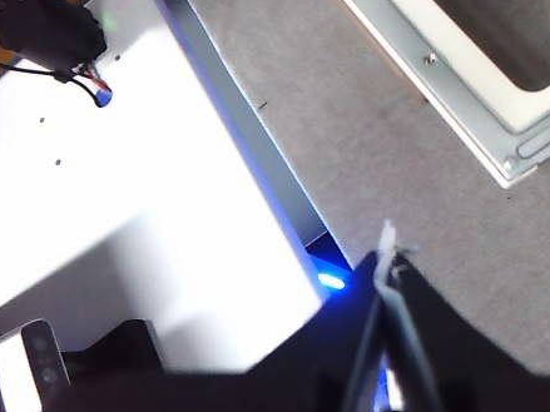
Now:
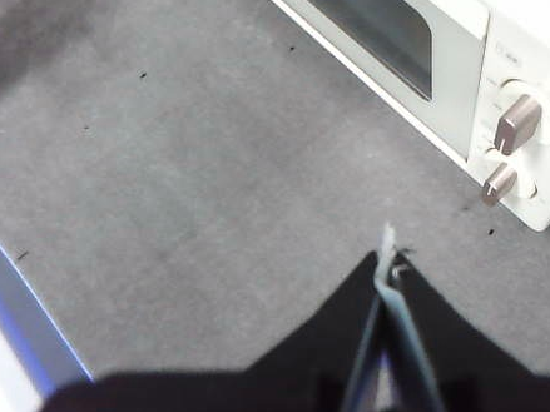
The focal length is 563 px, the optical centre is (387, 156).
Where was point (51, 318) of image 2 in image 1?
[288, 162]
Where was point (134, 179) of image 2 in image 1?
[357, 39]
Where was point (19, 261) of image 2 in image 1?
[260, 109]
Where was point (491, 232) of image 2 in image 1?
out of view
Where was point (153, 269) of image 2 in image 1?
[375, 125]
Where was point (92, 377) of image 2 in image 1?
[322, 216]
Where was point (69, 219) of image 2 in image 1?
[301, 75]
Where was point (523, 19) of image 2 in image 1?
out of view
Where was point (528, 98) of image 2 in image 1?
out of view
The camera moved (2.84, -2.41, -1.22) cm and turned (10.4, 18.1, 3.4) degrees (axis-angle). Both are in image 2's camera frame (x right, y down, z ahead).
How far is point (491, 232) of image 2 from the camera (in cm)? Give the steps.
In image 1: out of view, so can't triangulate
Depth ≈ 38.9 cm
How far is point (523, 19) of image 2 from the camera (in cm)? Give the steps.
In image 1: out of view, so can't triangulate
Depth ≈ 22.1 cm
